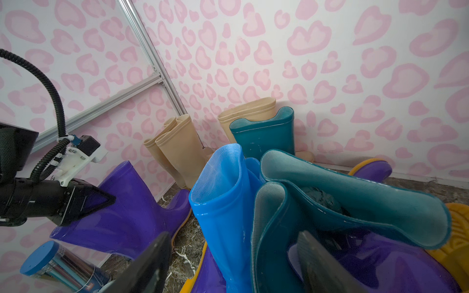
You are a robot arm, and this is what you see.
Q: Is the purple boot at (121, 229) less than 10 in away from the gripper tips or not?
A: no
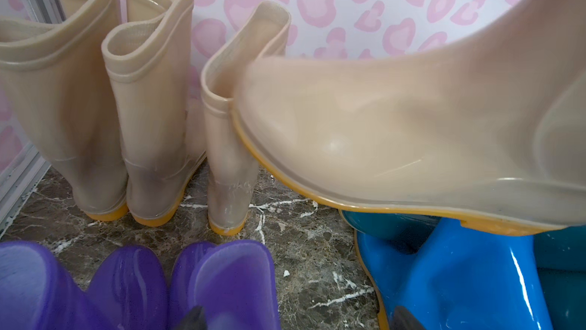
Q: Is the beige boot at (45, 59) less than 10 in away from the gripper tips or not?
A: yes
